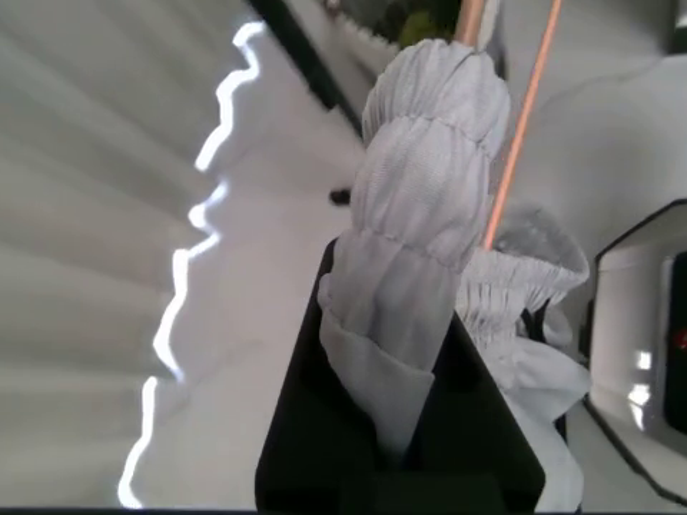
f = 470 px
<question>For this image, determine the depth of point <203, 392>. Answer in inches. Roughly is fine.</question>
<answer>50 inches</answer>
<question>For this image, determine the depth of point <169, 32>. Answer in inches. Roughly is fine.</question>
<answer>50 inches</answer>
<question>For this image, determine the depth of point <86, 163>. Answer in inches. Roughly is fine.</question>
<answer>42 inches</answer>
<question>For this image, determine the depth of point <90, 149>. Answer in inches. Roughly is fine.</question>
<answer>42 inches</answer>
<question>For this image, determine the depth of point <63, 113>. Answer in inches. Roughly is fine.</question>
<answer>40 inches</answer>
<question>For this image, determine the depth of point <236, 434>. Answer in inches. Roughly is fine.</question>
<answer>47 inches</answer>
